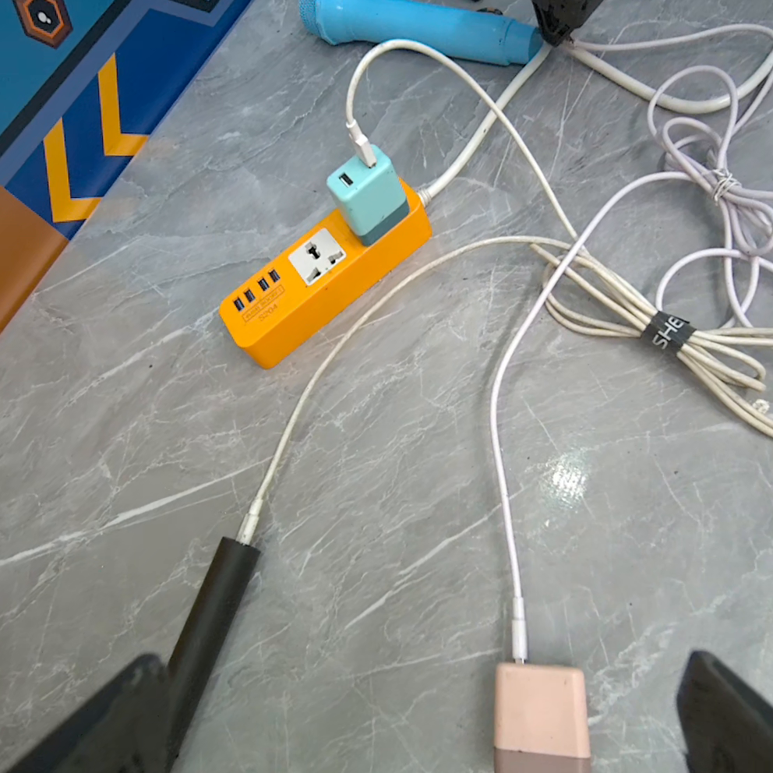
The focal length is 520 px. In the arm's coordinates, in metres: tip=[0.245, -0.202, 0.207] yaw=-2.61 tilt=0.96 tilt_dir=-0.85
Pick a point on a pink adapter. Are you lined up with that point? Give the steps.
Pink adapter: pixel (539, 725)
Spot straight below the gripper: (525, 671)
Offset right in the picture ≈ 0.004 m
Offset up in the picture ≈ -0.020 m
Picture right, in the arm's axes = (cos(yaw), sin(yaw)) = (cos(-2.61), sin(-2.61)) = (-0.862, -0.507)
Picture up, in the arm's axes = (-sin(yaw), cos(yaw)) = (0.507, -0.862)
Move = offset right × picture right + offset up × picture up = 0.004 × (-0.862, -0.507) + (-0.020) × (0.507, -0.862) = (-0.014, 0.015) m
Goal = tip + move = (0.245, -0.202) + (-0.014, 0.015) = (0.231, -0.187) m
Distance to move = √((-0.014)² + 0.015²) = 0.021 m
Lined up (within 0.02 m)? 0.021 ≥ 0.02, so no
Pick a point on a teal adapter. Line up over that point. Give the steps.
Teal adapter: pixel (368, 196)
Spot straight below the gripper: (525, 671)
Offset right in the picture ≈ -0.071 m
Offset up in the picture ≈ 0.248 m
Picture right, in the arm's axes = (cos(yaw), sin(yaw)) = (cos(-2.61), sin(-2.61)) = (-0.862, -0.507)
Picture up, in the arm's axes = (-sin(yaw), cos(yaw)) = (0.507, -0.862)
Move = offset right × picture right + offset up × picture up = -0.071 × (-0.862, -0.507) + 0.248 × (0.507, -0.862) = (0.187, -0.178) m
Goal = tip + move = (0.245, -0.202) + (0.187, -0.178) = (0.432, -0.380) m
Distance to move = √(0.187² + (-0.178)²) = 0.258 m
Lined up to begin with (within 0.02 m)? 0.258 ≥ 0.02, so no
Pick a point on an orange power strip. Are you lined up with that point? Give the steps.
Orange power strip: pixel (326, 280)
Spot straight below the gripper: (525, 671)
Offset right in the picture ≈ -0.115 m
Offset up in the picture ≈ 0.223 m
Picture right, in the arm's axes = (cos(yaw), sin(yaw)) = (cos(-2.61), sin(-2.61)) = (-0.862, -0.507)
Picture up, in the arm's axes = (-sin(yaw), cos(yaw)) = (0.507, -0.862)
Move = offset right × picture right + offset up × picture up = -0.115 × (-0.862, -0.507) + 0.223 × (0.507, -0.862) = (0.212, -0.134) m
Goal = tip + move = (0.245, -0.202) + (0.212, -0.134) = (0.457, -0.336) m
Distance to move = √(0.212² + (-0.134)²) = 0.251 m
Lined up (within 0.02 m)? 0.251 ≥ 0.02, so no
